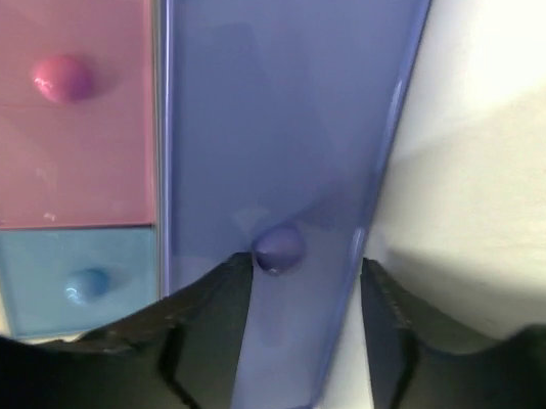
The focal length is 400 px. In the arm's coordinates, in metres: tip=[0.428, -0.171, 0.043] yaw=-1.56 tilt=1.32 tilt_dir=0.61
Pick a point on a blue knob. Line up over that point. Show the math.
Blue knob: at (87, 285)
Spot straight below the gripper: (303, 265)
Gap right in the image ≈ -0.118 m
Gap up in the image ≈ -0.018 m
Image right, in the arm's axes = (cos(yaw), sin(yaw)) = (cos(-1.56), sin(-1.56)) = (0.011, -1.000)
Image up, in the arm's axes = (-sin(yaw), cos(yaw)) = (1.000, 0.011)
Move = gap right × image right + gap up × image up = -0.118 × (0.011, -1.000) + (-0.018) × (1.000, 0.011) = (-0.019, 0.118) m
Target = tip + move = (0.428, -0.171) + (-0.019, 0.118) = (0.409, -0.053) m
Length of the move = √((-0.019)² + 0.118²) = 0.120 m
Already lined up (within 0.02 m)? 0.120 ≥ 0.02, so no
